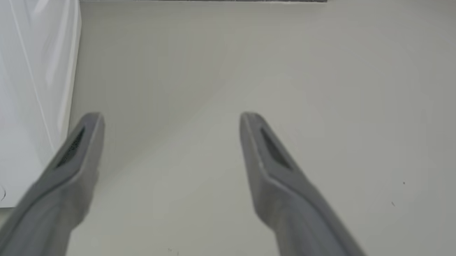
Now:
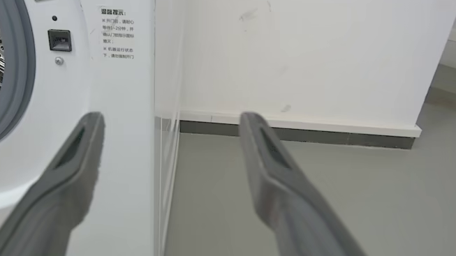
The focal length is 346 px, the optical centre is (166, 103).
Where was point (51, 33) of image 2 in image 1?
out of view
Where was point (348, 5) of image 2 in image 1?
out of view
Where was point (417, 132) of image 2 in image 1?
out of view
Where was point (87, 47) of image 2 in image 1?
out of view
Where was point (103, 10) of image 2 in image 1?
out of view
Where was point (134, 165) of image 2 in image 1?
out of view
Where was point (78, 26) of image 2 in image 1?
out of view
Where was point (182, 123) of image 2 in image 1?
out of view
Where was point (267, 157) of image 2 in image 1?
on the gripper
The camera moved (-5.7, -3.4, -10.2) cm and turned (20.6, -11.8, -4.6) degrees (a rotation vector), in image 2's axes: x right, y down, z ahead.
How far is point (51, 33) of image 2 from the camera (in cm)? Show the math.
Match in image 1: out of view, so can't triangulate
Depth ≈ 34.5 cm
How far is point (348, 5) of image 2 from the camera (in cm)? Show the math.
Match in image 1: out of view, so can't triangulate
Depth ≈ 82.8 cm
